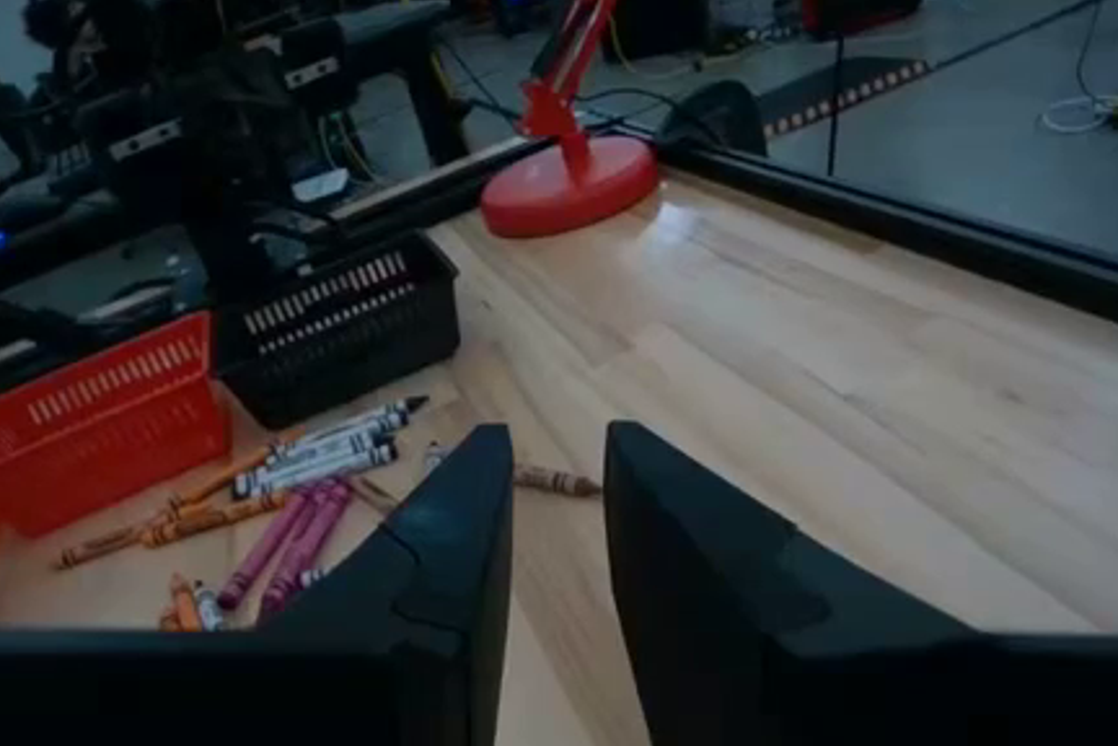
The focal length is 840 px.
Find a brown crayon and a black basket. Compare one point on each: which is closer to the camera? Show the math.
Brown crayon: at (208, 519), depth ≈ 43.7 cm
Black basket: at (358, 325), depth ≈ 50.5 cm
Compare the depths: 43.7 < 50.5
Answer: brown crayon
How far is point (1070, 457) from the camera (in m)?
0.295
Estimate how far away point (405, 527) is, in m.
0.075
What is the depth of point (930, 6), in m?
3.937
